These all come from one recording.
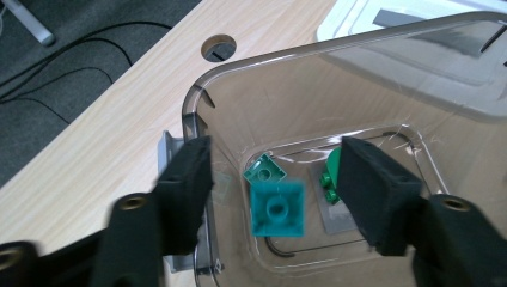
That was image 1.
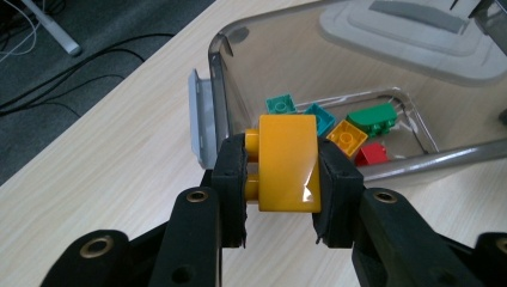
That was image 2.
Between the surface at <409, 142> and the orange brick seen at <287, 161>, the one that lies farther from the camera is the surface at <409, 142>.
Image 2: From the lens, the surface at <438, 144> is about 29 cm away.
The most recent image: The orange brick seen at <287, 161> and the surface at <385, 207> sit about 4 cm from each other.
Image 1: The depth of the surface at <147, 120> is 33 cm.
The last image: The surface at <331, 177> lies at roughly 8 cm from the camera.
